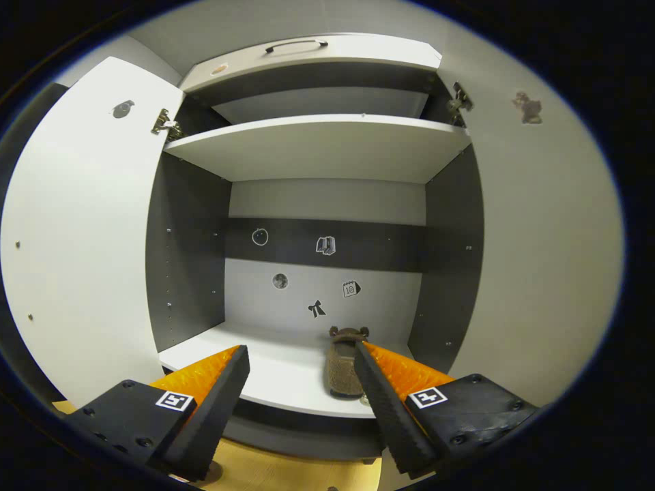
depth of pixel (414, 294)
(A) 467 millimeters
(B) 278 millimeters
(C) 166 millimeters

A

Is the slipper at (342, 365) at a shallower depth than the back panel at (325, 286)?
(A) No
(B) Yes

B

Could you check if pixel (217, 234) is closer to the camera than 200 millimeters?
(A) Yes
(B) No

B

